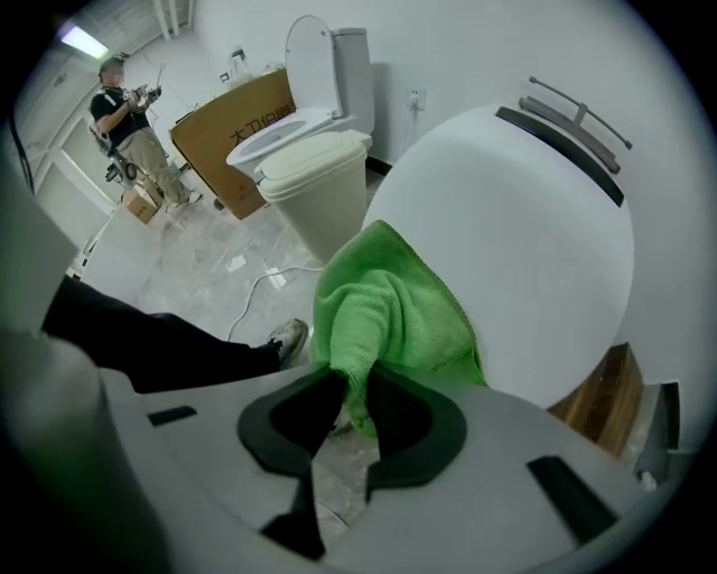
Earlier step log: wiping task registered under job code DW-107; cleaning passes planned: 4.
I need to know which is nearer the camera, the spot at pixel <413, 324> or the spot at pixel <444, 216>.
the spot at pixel <413, 324>
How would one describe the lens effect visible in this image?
Fisheye distortion with dark corners
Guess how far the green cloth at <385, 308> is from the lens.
around 4.3 inches
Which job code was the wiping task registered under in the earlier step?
The wiping task was registered under job code DW-107.
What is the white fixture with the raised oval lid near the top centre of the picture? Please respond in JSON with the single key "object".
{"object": "toilet"}
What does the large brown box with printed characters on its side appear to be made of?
The large brown box appears to be made of cardboard.
